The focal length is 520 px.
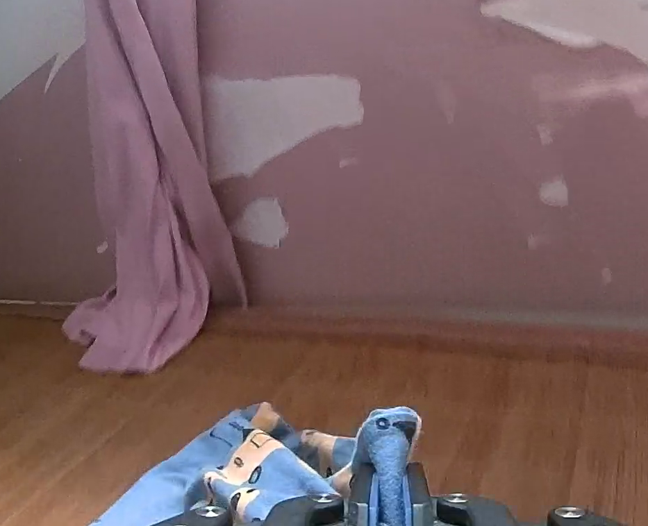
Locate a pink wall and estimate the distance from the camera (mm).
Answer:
(524,185), 491 mm

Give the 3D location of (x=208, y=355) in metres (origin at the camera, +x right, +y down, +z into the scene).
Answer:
(-0.132, 0.101, 0.567)

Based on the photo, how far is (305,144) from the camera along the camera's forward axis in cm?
60.4

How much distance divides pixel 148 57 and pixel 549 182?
48.9cm

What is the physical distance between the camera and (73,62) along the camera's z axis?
77.1 centimetres

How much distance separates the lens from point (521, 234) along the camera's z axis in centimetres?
50.5

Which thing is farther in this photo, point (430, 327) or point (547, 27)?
point (430, 327)

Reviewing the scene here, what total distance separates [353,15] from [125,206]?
373 mm

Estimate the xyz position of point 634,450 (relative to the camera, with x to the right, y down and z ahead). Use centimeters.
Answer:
(21.2, 12.3, 29.0)

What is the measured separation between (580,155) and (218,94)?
44.3cm

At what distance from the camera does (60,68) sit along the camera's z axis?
79.3cm

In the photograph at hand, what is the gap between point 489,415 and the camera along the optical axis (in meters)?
0.367

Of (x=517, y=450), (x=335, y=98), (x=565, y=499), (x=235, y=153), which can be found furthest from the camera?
(x=235, y=153)

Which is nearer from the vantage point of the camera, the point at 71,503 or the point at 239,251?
the point at 71,503

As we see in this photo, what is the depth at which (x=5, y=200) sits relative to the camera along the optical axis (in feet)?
3.257

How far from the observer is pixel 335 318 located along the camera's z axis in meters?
0.588

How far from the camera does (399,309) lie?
58.6cm

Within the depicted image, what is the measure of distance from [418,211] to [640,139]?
0.248 m

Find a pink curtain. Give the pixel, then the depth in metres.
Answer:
(148, 185), 0.633 metres
